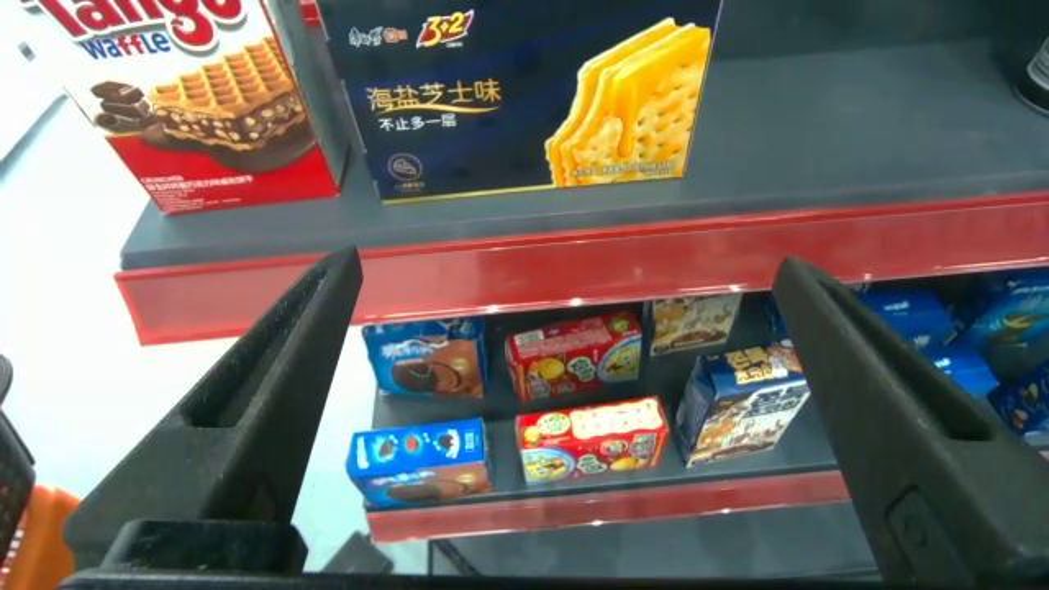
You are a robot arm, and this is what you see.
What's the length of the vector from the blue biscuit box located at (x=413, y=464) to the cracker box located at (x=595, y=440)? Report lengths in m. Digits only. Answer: 0.173
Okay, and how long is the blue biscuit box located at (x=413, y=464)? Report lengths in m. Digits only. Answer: 0.129
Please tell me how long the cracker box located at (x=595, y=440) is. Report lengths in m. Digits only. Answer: 0.143
